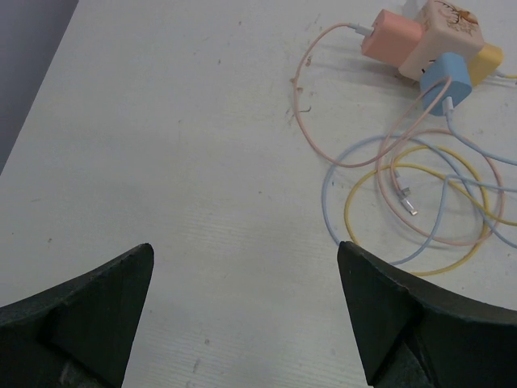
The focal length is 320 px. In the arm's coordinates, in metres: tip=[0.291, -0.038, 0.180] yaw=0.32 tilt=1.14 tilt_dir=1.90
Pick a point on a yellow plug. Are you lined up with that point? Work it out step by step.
Yellow plug: at (489, 58)
Going straight down, the gripper lands at: (258, 271)
Error right in the picture ≈ 0.241 m
Error up in the picture ≈ 0.211 m
Picture right, in the arm's axes = (cos(yaw), sin(yaw)) = (cos(0.32), sin(0.32)) = (0.949, 0.315)
Picture up, in the arm's axes = (-sin(yaw), cos(yaw)) = (-0.315, 0.949)
Move = error right * picture right + error up * picture up = 0.241 * (0.949, 0.315) + 0.211 * (-0.315, 0.949) = (0.162, 0.276) m
Target = tip + move = (0.291, -0.038) + (0.162, 0.276) = (0.453, 0.238) m
Distance to move = sqrt(0.162^2 + 0.276^2) = 0.320 m
Lined up (within 0.02 m)? 0.320 >= 0.02, so no
